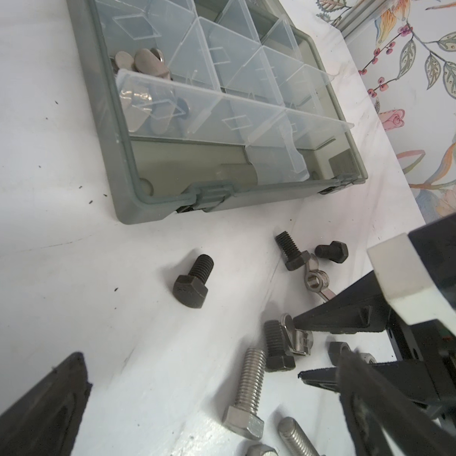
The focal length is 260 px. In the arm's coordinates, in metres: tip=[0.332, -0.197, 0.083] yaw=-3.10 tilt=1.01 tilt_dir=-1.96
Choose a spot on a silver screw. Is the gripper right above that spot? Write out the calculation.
Silver screw: pixel (241, 420)
Spot straight below the gripper: (138, 358)
Error right in the image ≈ 0.061 m
Error up in the image ≈ -0.034 m
Image right, in the arm's axes = (cos(yaw), sin(yaw)) = (cos(-3.10), sin(-3.10)) = (-0.999, -0.042)
Image up, in the arm's axes = (-sin(yaw), cos(yaw)) = (0.042, -0.999)
Move = error right * image right + error up * image up = 0.061 * (-0.999, -0.042) + (-0.034) * (0.042, -0.999) = (-0.062, 0.031) m
New position = tip + move = (0.332, -0.197) + (-0.062, 0.031) = (0.270, -0.166) m
Length of the move = sqrt((-0.062)^2 + 0.031^2) = 0.069 m
Lined up (within 0.02 m)? 0.069 >= 0.02, so no
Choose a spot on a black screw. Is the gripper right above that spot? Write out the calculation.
Black screw: pixel (296, 257)
Spot straight below the gripper: (138, 358)
Error right in the image ≈ 0.137 m
Error up in the image ≈ 0.075 m
Image right, in the arm's axes = (cos(yaw), sin(yaw)) = (cos(-3.10), sin(-3.10)) = (-0.999, -0.042)
Image up, in the arm's axes = (-sin(yaw), cos(yaw)) = (0.042, -0.999)
Move = error right * image right + error up * image up = 0.137 * (-0.999, -0.042) + 0.075 * (0.042, -0.999) = (-0.134, -0.081) m
New position = tip + move = (0.332, -0.197) + (-0.134, -0.081) = (0.198, -0.278) m
Length of the move = sqrt((-0.134)^2 + (-0.081)^2) = 0.157 m
Lined up (within 0.02 m)? 0.157 >= 0.02, so no
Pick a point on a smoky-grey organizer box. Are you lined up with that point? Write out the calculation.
Smoky-grey organizer box: pixel (230, 135)
Spot straight below the gripper: (138, 358)
Error right in the image ≈ 0.059 m
Error up in the image ≈ 0.170 m
Image right, in the arm's axes = (cos(yaw), sin(yaw)) = (cos(-3.10), sin(-3.10)) = (-0.999, -0.042)
Image up, in the arm's axes = (-sin(yaw), cos(yaw)) = (0.042, -0.999)
Move = error right * image right + error up * image up = 0.059 * (-0.999, -0.042) + 0.170 * (0.042, -0.999) = (-0.052, -0.172) m
New position = tip + move = (0.332, -0.197) + (-0.052, -0.172) = (0.280, -0.369) m
Length of the move = sqrt((-0.052)^2 + (-0.172)^2) = 0.180 m
Lined up (within 0.02 m)? 0.180 >= 0.02, so no
